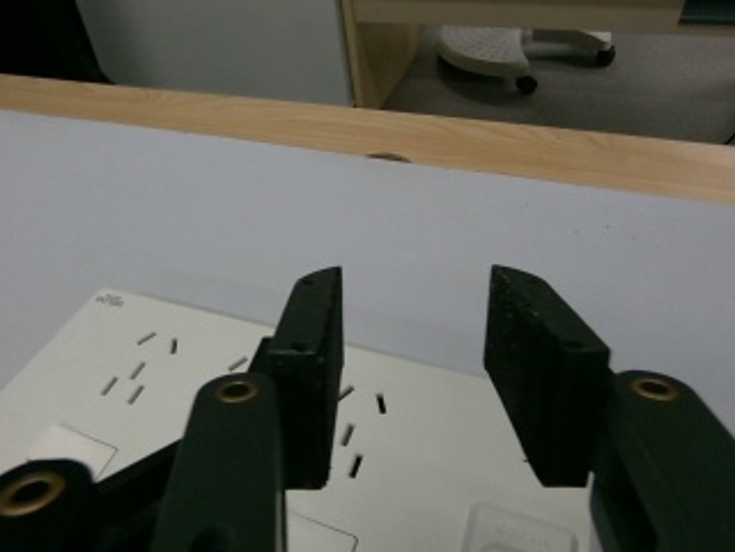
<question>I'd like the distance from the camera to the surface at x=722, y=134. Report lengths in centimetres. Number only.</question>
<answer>137.6</answer>
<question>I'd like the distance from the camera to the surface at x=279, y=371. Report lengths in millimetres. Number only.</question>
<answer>75</answer>
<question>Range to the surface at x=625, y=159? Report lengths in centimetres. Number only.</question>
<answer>33.2</answer>
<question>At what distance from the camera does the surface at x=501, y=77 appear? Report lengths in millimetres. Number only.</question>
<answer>1735</answer>
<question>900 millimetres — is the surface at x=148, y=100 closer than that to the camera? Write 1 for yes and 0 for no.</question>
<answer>1</answer>
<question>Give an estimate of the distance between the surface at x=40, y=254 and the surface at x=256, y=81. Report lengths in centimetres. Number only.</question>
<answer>131.0</answer>
